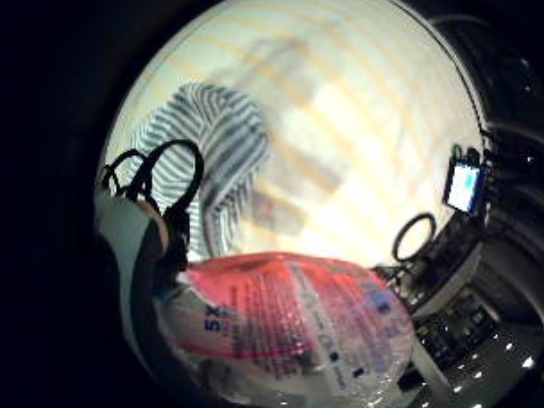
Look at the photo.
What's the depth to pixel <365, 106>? About 149 millimeters from the camera.
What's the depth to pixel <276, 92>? About 168 millimeters from the camera.
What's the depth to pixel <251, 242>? About 258 millimeters from the camera.
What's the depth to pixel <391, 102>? About 133 millimeters from the camera.
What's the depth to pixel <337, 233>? About 226 millimeters from the camera.
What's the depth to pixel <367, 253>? About 233 millimeters from the camera.
